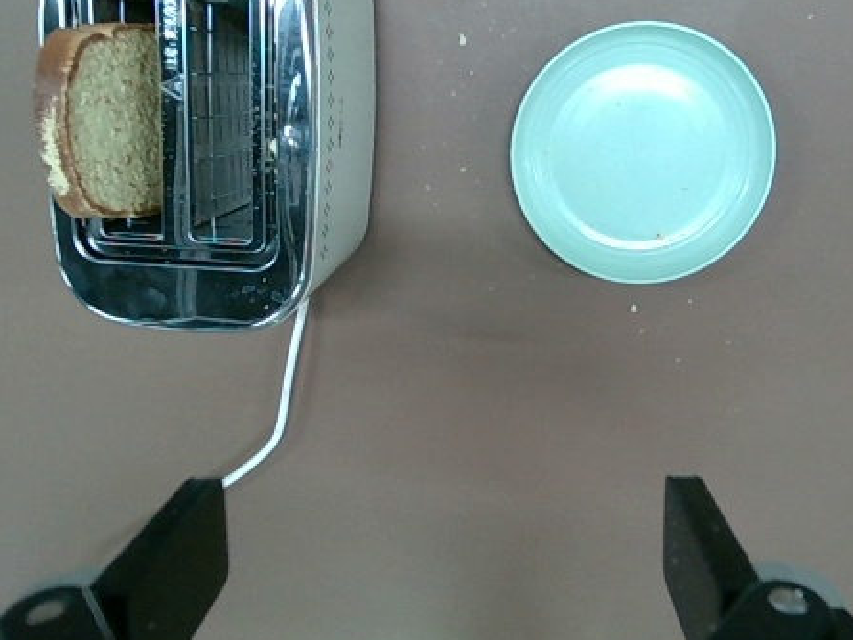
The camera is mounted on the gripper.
How should I move — left/right, up/down — so the gripper aims at the toaster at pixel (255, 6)? I need it in centimetres. A rough figure will do. Answer: Left: 12 centimeters and up: 15 centimeters
Tell me which way, left or right, the TCP should go for the blue plate at pixel (645, 150). Answer: Right
By how much should the gripper move forward to bring its tips level with the toaster? I need it in centimetres. A rough figure will do. Answer: 24 centimeters
